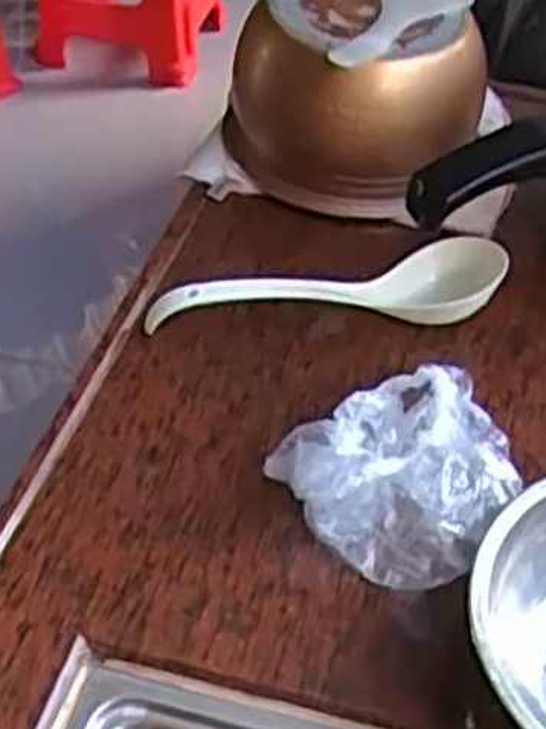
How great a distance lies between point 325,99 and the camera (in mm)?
724

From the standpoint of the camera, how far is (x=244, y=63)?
0.804 m

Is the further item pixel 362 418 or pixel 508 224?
pixel 508 224

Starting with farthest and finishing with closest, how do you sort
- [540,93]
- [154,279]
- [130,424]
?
[540,93] > [154,279] > [130,424]

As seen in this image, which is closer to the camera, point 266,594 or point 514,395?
point 266,594

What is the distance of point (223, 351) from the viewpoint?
26.91 inches

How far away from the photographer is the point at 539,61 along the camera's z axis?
1206mm

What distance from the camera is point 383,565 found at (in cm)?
55.2

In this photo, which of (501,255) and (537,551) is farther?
(501,255)

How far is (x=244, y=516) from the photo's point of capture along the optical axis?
57.1 centimetres

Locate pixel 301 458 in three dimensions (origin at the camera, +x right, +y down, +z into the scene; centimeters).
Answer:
(1.5, 4.9, 53.7)

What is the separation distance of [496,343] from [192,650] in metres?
0.290

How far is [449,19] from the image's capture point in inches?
29.87

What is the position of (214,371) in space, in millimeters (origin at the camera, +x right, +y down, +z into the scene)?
(-37, 5, 667)

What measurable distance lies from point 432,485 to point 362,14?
39.6 centimetres

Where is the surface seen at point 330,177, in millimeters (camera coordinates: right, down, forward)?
(42, -135, 753)

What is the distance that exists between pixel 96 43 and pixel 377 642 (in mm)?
2328

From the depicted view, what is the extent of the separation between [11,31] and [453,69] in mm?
2258

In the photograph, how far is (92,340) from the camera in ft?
9.254

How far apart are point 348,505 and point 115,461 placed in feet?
0.458

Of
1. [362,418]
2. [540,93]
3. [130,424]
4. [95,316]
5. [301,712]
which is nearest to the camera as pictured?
[301,712]

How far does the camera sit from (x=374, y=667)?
0.514 m
